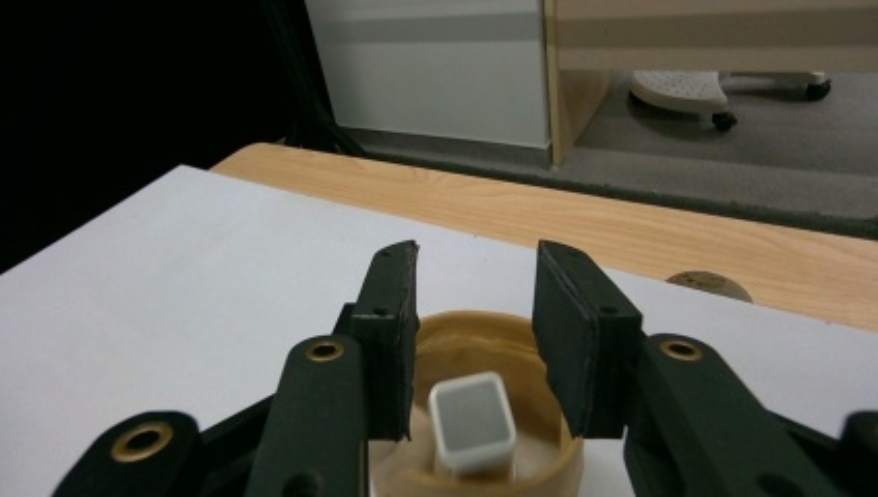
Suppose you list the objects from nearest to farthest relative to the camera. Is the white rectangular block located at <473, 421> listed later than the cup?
No.
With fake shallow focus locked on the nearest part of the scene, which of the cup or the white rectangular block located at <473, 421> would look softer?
The cup.
